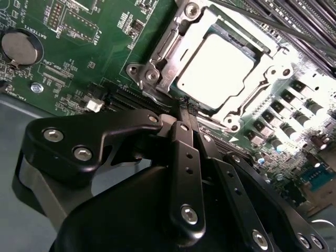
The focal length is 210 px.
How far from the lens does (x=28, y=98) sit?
0.15 metres

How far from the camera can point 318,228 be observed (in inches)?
7.11

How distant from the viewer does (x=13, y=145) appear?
0.503ft

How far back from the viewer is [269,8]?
0.12 metres

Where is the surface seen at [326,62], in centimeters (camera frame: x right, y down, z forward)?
(11.1, -4.4, 14.2)

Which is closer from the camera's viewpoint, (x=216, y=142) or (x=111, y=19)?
(x=111, y=19)

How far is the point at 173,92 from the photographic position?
0.493 ft

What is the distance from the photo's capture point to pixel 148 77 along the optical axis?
0.455ft

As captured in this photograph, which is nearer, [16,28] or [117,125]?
[117,125]

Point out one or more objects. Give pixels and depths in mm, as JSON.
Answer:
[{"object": "cpu cover", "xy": [267, 67], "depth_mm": 139}, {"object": "coin battery", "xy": [20, 47], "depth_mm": 126}]

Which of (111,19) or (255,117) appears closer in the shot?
(111,19)

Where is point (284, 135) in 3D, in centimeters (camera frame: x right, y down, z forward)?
(10.2, 0.9, 18.0)

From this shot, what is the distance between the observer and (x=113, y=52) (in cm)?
13.6

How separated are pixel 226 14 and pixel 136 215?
0.399 feet

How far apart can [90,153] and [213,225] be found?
0.05 m

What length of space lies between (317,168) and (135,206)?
0.21m

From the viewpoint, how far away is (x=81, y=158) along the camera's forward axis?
0.07 m

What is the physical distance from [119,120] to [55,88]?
0.259 feet
